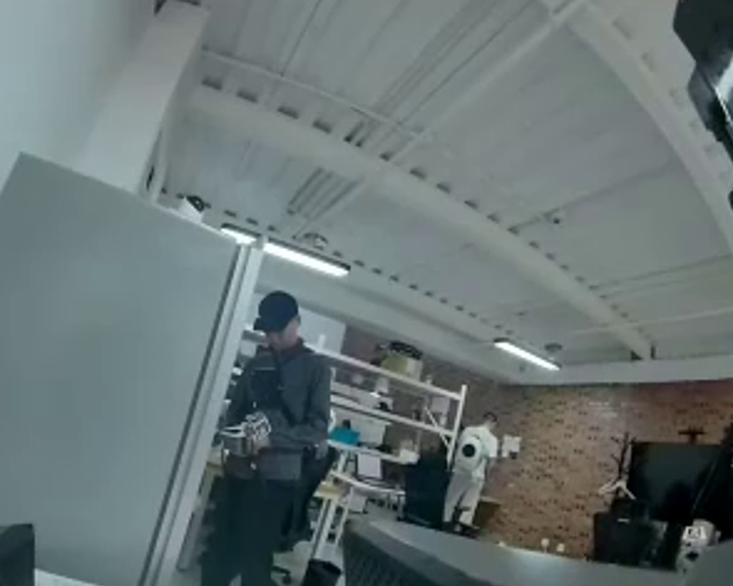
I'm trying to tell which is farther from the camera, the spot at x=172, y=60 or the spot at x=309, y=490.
the spot at x=309, y=490

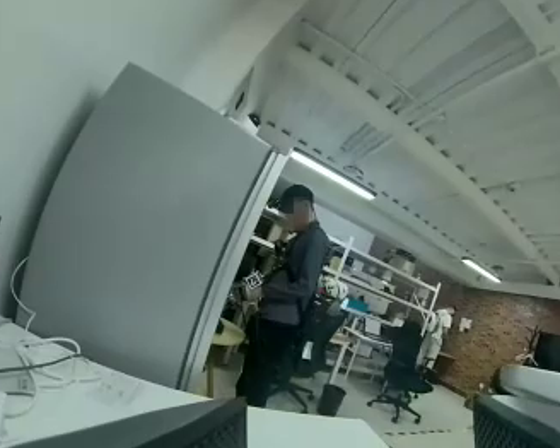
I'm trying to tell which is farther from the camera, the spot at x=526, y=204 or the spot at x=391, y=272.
the spot at x=391, y=272

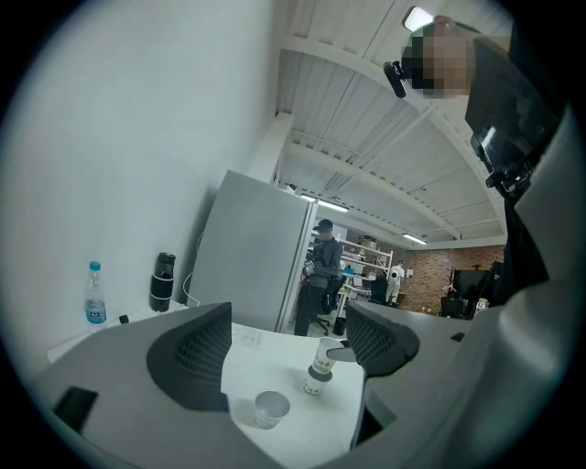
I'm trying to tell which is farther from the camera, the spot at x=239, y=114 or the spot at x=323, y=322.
the spot at x=323, y=322

